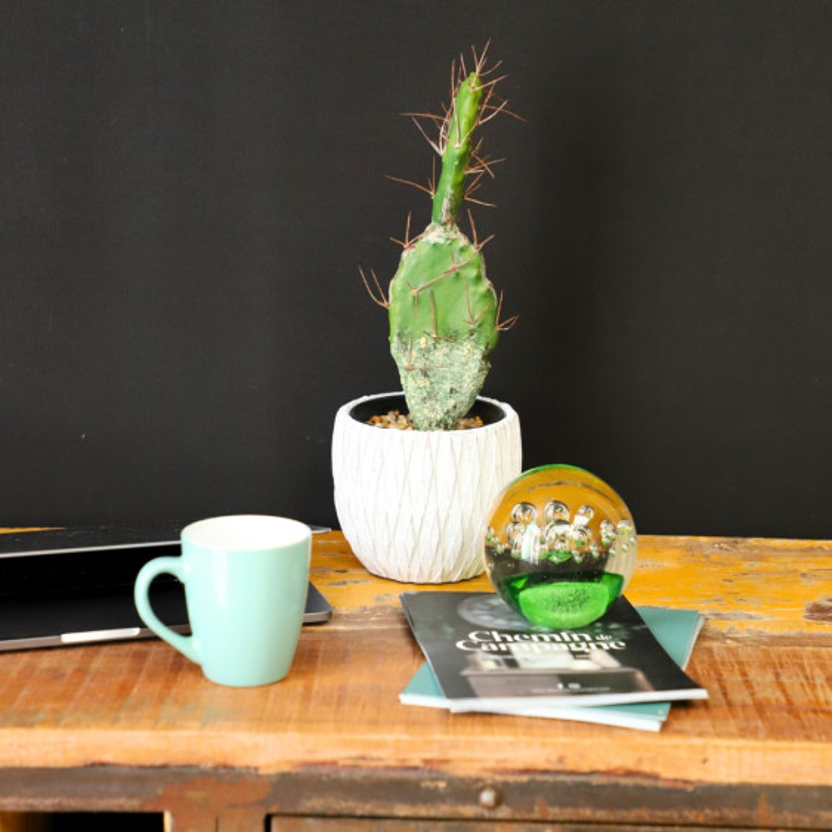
The potted cactus @ column 439, row 383 is at a depth of 111.5 cm.
The mint green mug @ column 237, row 596 is at a depth of 95.1 cm.
The magazine @ column 621, row 715 is at a depth of 91.9 cm.
Point column 560, row 715 is at a depth of 92.5 cm.
The magazine cover @ column 540, row 656 is at a depth of 98.1 cm.
